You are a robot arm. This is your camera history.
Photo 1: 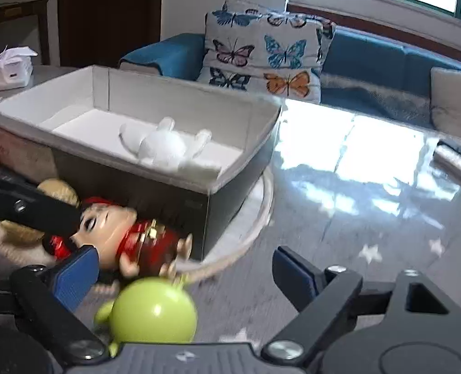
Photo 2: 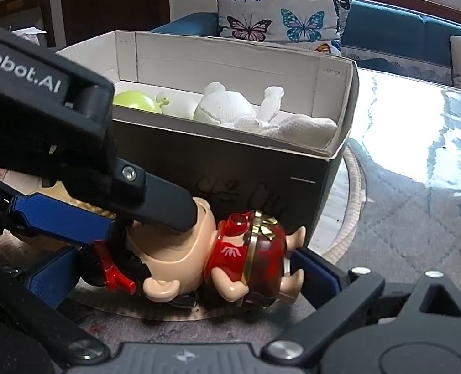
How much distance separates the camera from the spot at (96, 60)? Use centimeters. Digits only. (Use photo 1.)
242.5
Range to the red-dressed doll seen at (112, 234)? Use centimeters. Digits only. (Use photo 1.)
21.6
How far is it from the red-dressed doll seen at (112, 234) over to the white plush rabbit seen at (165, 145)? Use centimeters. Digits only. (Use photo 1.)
11.8
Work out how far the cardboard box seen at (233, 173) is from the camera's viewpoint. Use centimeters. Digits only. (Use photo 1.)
24.6
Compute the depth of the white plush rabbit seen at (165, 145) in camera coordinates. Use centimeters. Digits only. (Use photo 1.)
30.8
